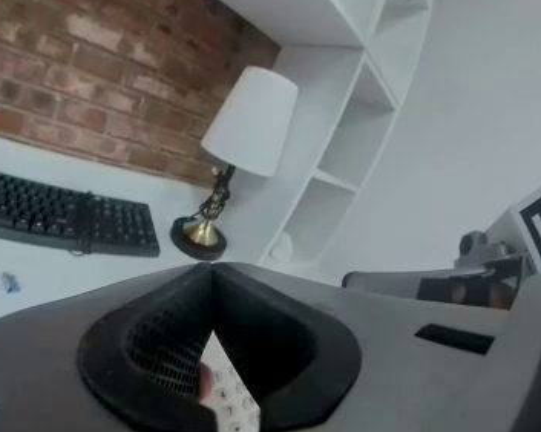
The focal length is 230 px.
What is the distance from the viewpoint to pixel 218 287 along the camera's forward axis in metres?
0.110

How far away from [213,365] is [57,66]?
1.938ft

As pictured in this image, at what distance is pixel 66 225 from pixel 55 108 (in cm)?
26.5

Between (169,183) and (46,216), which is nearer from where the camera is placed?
(46,216)

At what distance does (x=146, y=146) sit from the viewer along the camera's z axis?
1.610ft

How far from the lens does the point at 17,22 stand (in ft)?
0.516

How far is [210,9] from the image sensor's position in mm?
388

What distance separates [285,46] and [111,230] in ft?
1.865

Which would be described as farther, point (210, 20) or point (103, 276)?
point (210, 20)

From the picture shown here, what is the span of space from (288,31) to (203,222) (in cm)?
45.9

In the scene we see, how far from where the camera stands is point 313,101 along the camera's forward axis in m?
0.442

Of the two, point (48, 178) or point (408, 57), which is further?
point (408, 57)

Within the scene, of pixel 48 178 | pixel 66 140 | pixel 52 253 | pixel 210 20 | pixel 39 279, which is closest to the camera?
pixel 39 279

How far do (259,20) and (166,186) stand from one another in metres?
0.442

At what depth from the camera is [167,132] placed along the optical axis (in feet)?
1.663

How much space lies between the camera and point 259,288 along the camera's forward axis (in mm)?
97

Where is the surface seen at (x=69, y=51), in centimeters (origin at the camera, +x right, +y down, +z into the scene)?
(-37.5, -30.2, 25.9)

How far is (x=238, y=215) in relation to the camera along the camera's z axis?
556 mm

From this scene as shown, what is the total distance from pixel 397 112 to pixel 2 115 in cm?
96.7

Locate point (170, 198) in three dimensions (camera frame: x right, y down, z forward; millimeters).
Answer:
(-229, -34, 514)

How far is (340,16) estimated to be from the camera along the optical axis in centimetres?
29.0

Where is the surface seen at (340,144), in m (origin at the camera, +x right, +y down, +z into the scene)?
(0.221, -0.206, 0.702)

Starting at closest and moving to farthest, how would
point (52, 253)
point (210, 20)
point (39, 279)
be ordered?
point (39, 279), point (52, 253), point (210, 20)
